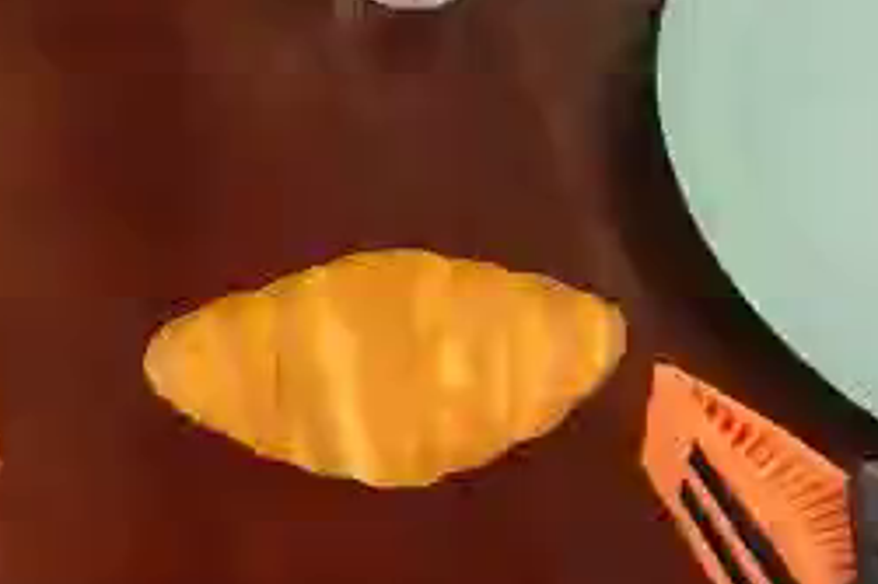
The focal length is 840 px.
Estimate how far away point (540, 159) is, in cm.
29.8
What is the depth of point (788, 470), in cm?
13.8
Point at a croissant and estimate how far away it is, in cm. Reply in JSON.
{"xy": [390, 368], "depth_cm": 22.7}
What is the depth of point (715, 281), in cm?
28.0
